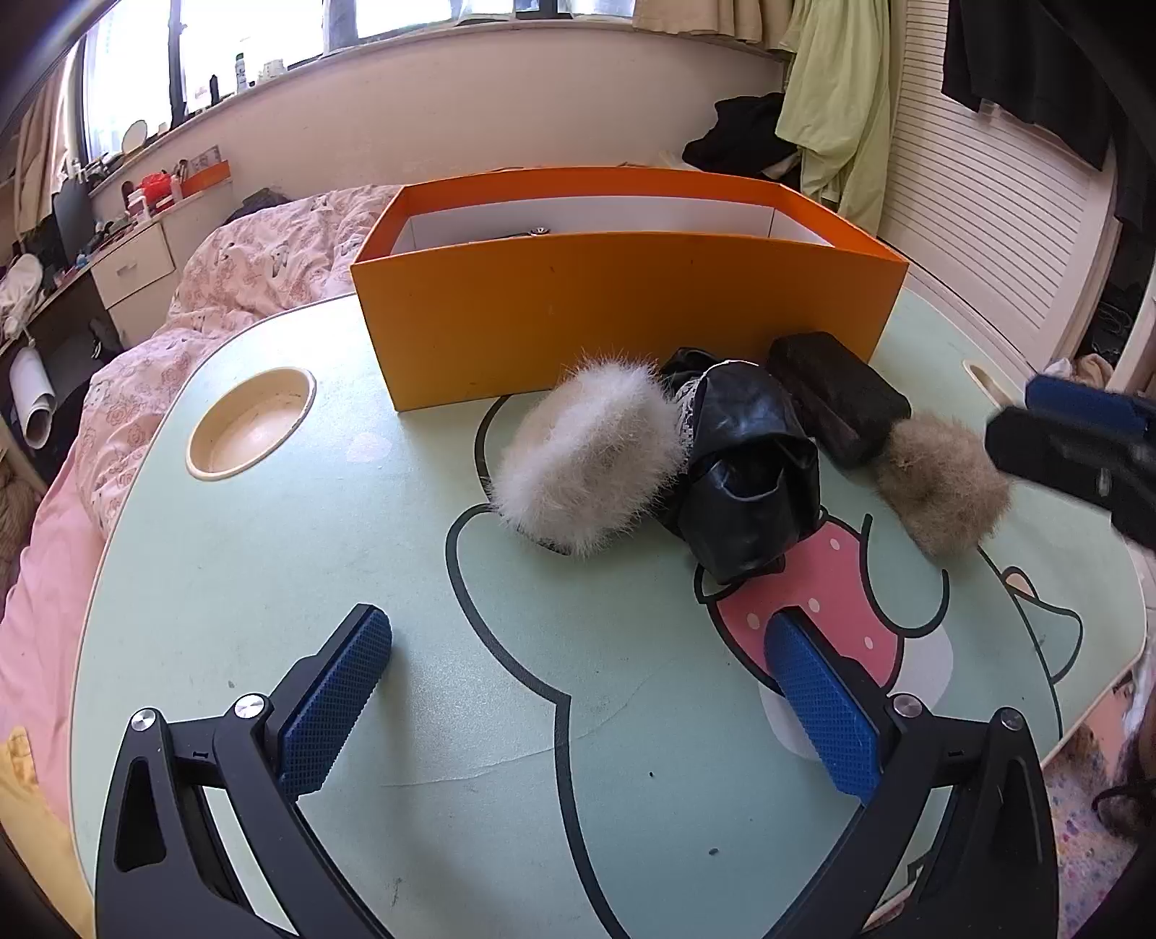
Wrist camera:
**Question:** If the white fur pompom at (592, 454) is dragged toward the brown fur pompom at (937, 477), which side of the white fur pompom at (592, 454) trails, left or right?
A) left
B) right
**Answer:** A) left

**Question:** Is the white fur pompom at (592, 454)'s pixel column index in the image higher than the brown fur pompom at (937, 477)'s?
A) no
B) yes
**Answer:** A) no

